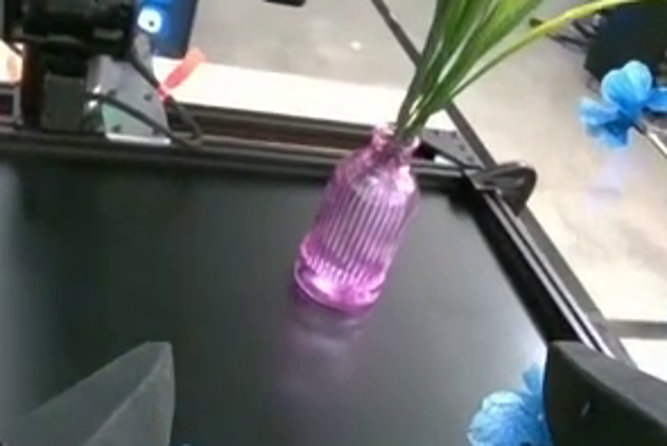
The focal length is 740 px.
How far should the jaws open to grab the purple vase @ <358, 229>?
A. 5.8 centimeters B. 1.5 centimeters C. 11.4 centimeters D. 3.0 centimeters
A
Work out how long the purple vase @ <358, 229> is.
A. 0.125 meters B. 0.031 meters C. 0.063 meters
A
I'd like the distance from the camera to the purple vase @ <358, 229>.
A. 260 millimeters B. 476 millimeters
B
